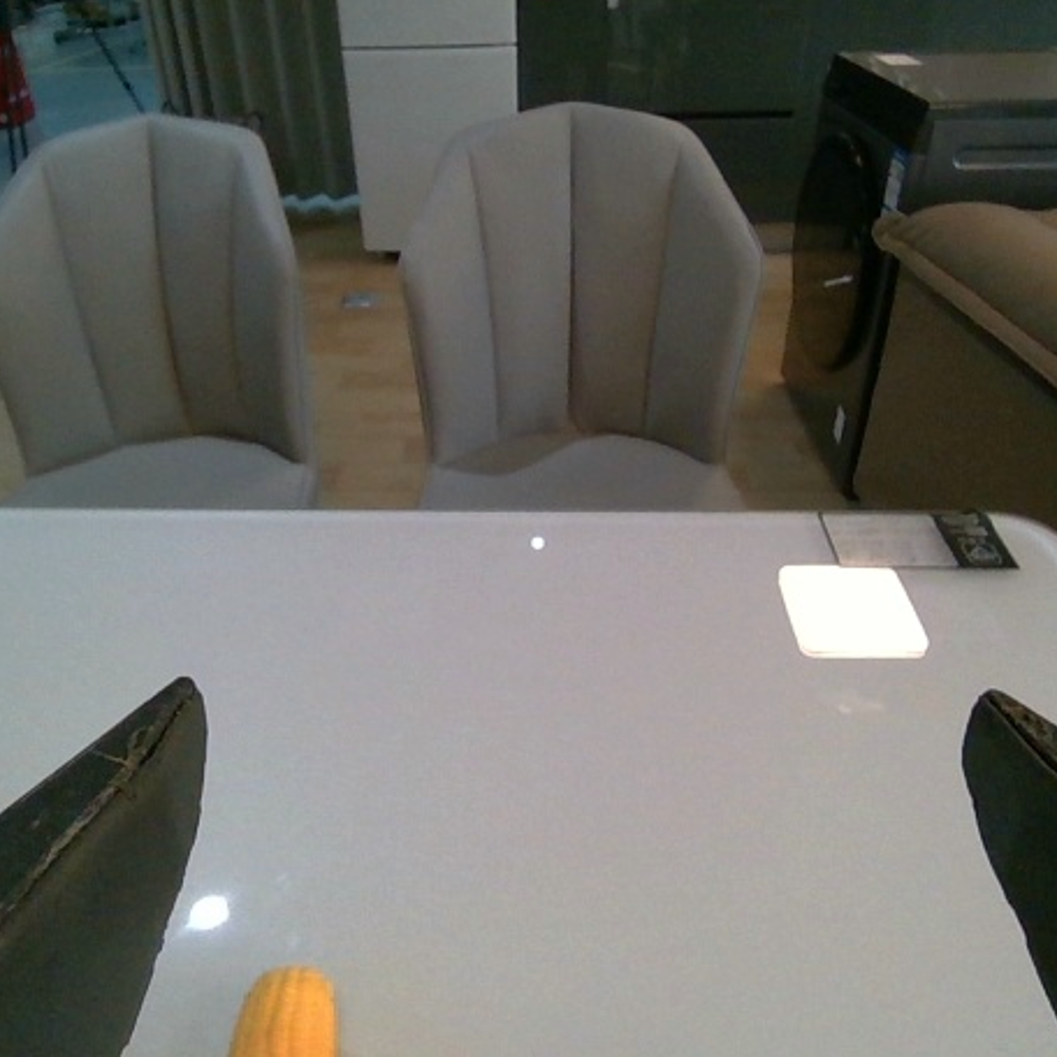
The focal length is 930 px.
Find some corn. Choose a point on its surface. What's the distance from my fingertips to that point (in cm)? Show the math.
Where the fingertips would meet: at (581, 719), depth ≈ 10.0 cm
Corn: at (288, 1016), depth ≈ 37.0 cm
Ahead = object depth − fingertip depth = 37.0 − 10.0 = 27.0 cm
Right of the fingertips ≈ -9.7 cm
Down from the fingertips ≈ 18.1 cm
Distance = √(ahead² + right² + down²) = √(27.0² + (-9.7)² + 18.1²) = 33.9 cm
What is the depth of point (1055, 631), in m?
0.65
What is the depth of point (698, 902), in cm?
47.7
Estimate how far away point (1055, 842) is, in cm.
8.5
